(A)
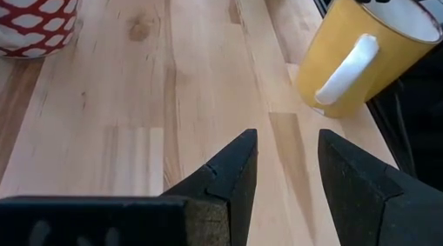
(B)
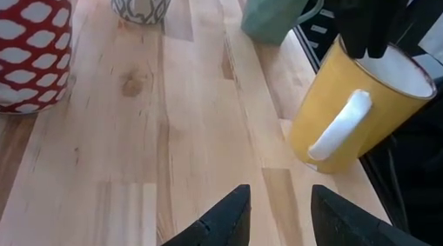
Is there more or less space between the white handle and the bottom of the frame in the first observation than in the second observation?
More
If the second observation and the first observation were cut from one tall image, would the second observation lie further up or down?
Up
